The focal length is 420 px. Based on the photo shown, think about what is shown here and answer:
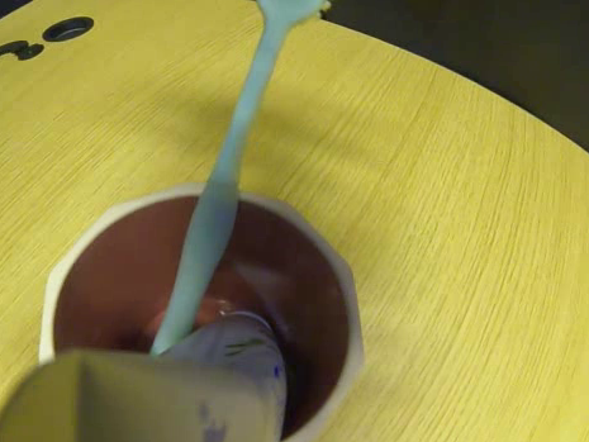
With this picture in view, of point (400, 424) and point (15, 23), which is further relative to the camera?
point (15, 23)

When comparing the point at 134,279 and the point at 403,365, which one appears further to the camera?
the point at 403,365

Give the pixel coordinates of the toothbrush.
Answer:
[227,165]

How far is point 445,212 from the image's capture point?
24.3cm

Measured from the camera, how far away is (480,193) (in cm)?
25.6

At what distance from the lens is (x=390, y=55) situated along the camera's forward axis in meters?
0.334

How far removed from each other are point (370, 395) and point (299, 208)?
119 millimetres

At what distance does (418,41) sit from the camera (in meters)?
0.320

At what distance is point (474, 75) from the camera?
32.0 centimetres

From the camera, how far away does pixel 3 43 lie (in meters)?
0.321

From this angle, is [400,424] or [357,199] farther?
[357,199]

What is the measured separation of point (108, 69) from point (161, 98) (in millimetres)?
73

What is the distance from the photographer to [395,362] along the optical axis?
0.186 m

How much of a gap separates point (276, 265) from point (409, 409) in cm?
11.8

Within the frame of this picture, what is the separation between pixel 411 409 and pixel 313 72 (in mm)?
270

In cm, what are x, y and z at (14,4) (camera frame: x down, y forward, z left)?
(-36.4, 39.3, 35.3)

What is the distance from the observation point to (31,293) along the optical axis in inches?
7.02

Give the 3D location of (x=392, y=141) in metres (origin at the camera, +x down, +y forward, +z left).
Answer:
(-0.062, 0.271, -0.068)
